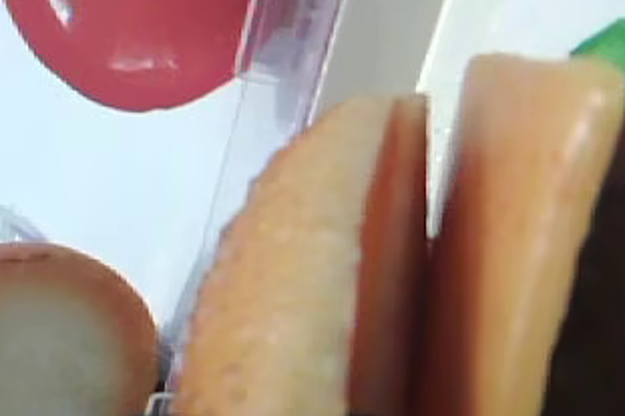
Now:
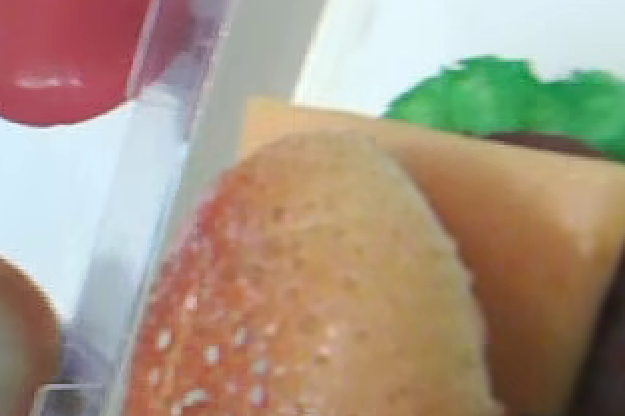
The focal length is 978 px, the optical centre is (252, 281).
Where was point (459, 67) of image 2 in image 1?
out of view
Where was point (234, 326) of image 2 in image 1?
moved
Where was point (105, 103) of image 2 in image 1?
[206, 84]
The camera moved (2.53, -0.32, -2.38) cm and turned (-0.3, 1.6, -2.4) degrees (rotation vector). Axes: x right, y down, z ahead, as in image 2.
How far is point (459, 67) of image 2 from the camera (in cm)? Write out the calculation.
Match in image 1: out of view, so can't triangulate
Estimated depth ≈ 19.2 cm
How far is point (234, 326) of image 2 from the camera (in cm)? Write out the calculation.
Match in image 1: it moved, so can't triangulate
Estimated depth ≈ 12.0 cm
